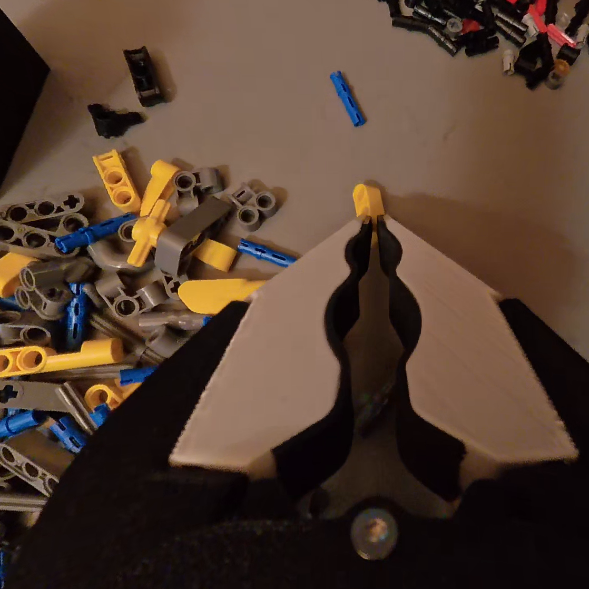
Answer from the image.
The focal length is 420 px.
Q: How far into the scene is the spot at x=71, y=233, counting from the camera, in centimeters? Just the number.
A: 15.0
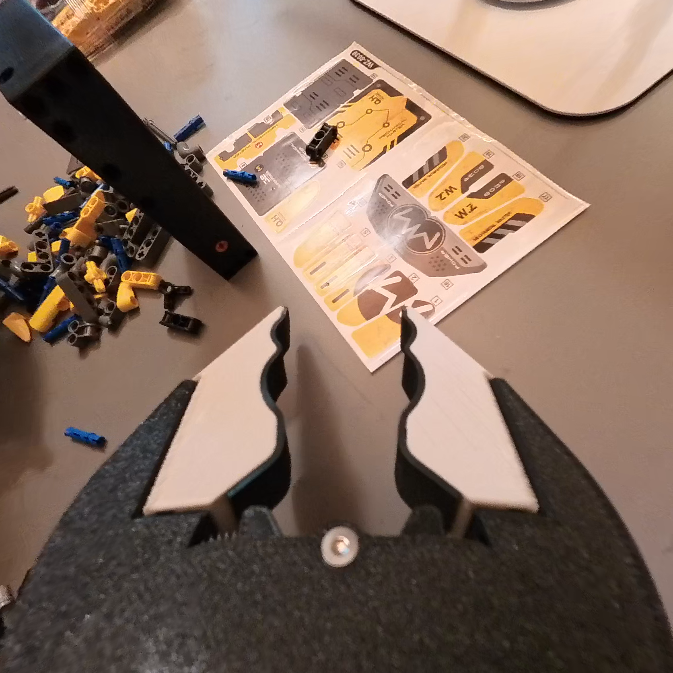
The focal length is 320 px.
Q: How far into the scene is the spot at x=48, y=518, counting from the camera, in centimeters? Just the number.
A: 17.0
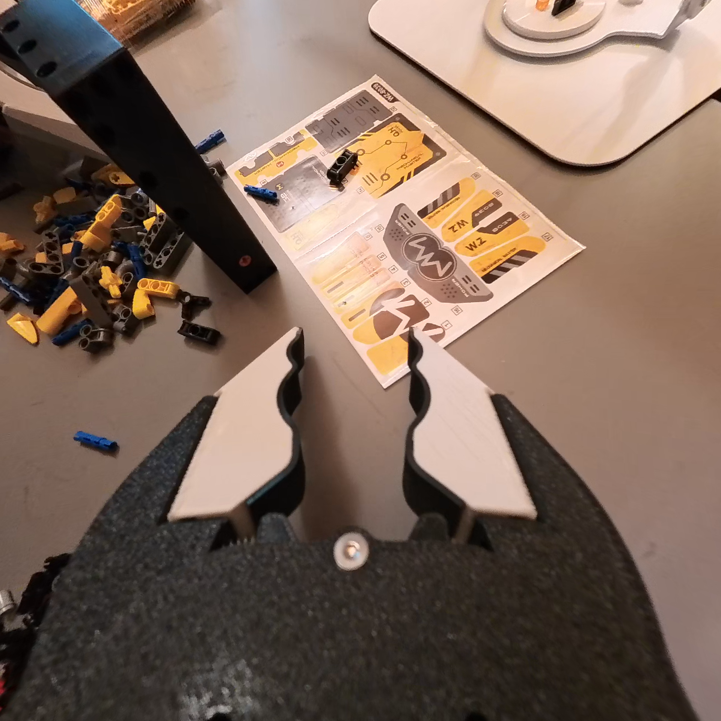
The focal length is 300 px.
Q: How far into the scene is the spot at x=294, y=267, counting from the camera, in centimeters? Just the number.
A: 18.0
